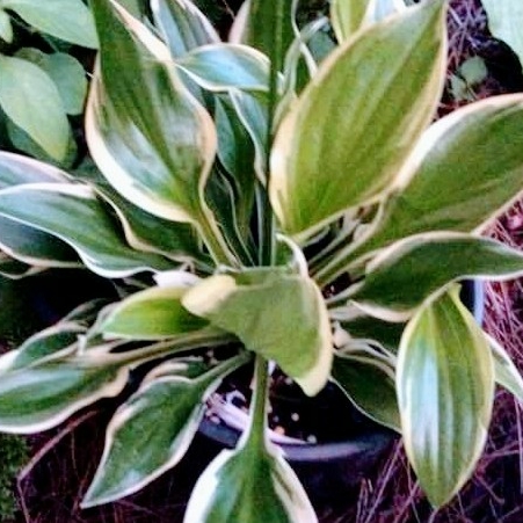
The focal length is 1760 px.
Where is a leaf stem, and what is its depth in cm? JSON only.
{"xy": [259, 404], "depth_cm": 112.6}
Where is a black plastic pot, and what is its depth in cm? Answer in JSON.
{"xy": [346, 455], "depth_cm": 115.5}
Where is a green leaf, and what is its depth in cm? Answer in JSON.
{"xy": [443, 396], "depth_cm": 104.6}
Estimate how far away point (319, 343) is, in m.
0.998
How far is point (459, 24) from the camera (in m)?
1.442
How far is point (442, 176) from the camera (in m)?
1.063
